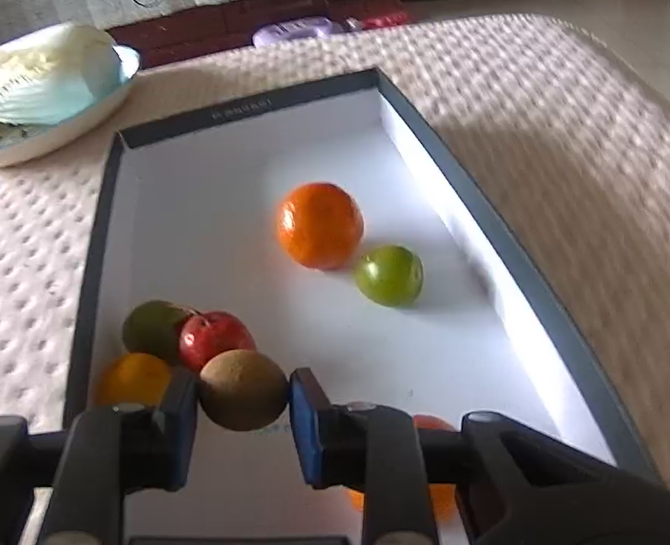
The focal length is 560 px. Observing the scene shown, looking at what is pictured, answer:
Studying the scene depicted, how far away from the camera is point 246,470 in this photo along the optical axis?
0.197 m

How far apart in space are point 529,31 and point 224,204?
34.4 cm

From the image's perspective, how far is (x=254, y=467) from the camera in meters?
0.198

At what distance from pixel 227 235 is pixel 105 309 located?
0.085 metres

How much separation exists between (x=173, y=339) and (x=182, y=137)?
166mm

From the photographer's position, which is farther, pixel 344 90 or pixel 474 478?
pixel 344 90

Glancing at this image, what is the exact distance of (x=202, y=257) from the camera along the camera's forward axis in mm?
288

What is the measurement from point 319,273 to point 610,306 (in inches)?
5.45

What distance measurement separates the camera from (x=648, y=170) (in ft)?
0.980

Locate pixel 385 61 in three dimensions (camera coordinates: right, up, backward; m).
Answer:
(0.046, 0.175, -0.452)

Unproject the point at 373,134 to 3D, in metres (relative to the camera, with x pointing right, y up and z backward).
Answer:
(0.026, 0.088, -0.358)

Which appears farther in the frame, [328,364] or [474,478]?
[328,364]

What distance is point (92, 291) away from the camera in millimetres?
230

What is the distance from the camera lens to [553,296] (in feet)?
0.618

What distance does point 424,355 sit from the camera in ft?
0.752

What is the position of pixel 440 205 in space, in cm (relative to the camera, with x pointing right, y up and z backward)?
(5.5, 3.4, -28.8)

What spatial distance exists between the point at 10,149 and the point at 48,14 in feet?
5.170

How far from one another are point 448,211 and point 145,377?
0.164 metres

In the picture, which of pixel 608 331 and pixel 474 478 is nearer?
pixel 474 478

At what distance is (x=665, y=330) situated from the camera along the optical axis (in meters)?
0.220

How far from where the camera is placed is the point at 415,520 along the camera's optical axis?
0.065 meters

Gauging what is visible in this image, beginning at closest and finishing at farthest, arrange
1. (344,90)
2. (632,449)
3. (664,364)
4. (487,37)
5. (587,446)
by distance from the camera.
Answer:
(632,449)
(587,446)
(664,364)
(344,90)
(487,37)

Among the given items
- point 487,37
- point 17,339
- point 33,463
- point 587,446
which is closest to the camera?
point 33,463
